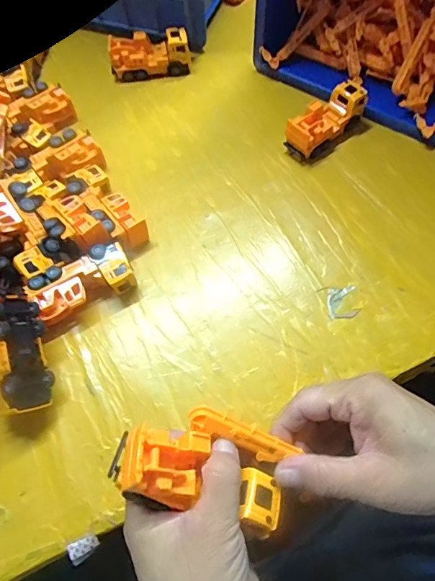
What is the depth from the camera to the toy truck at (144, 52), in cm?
54.9
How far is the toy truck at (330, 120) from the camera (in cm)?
48.8
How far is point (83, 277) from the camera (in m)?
0.385
